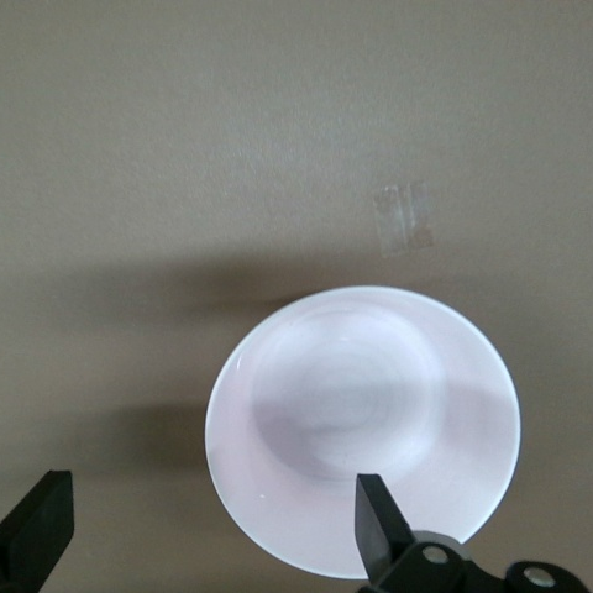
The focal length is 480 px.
Is the pointing axis of your fingers within 1 inch of the pink bowl at pixel <341, 409>? Reply YES or NO.
NO
Tell me whether the jaws would still fall short of the pink bowl at pixel <341, 409> once pushed 1.6 inches along their axis. Reply YES or NO.
YES
